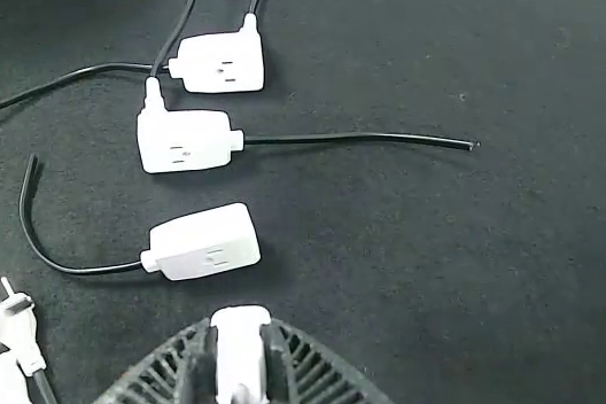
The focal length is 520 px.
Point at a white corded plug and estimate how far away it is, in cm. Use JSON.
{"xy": [239, 366], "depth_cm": 12.0}
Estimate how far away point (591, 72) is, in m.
0.294
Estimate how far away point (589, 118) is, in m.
0.280
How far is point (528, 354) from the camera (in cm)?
22.8
